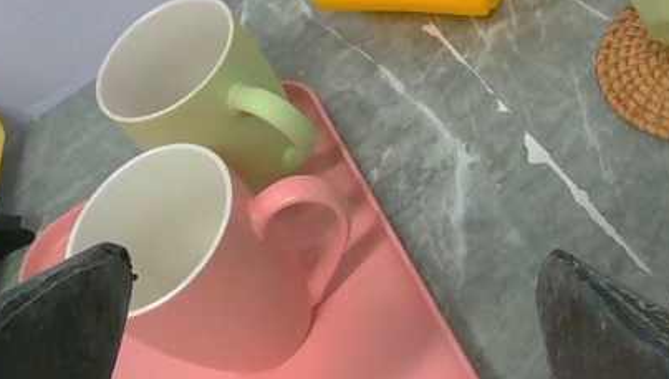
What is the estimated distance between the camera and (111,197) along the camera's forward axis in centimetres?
32.5

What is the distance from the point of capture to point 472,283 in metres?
0.340

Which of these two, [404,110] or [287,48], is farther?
[287,48]

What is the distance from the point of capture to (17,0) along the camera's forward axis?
51.7cm

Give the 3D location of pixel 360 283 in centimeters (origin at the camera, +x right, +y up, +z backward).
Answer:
(1.3, -4.8, -36.3)

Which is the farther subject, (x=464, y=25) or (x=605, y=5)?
(x=464, y=25)

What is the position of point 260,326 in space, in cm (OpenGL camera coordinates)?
(-3.2, -6.1, -32.0)

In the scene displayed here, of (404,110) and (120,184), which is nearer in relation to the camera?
(120,184)

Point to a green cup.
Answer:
(186, 80)

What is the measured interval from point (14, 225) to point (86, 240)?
7.60 inches

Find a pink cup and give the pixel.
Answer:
(189,262)

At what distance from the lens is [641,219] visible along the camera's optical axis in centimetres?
32.1

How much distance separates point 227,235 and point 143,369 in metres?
0.152

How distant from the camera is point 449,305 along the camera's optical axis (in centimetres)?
33.9

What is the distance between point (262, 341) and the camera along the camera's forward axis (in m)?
0.328

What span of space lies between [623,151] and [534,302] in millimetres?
88

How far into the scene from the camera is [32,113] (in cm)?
57.4

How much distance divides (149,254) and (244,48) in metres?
0.109

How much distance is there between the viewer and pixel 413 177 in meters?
0.387
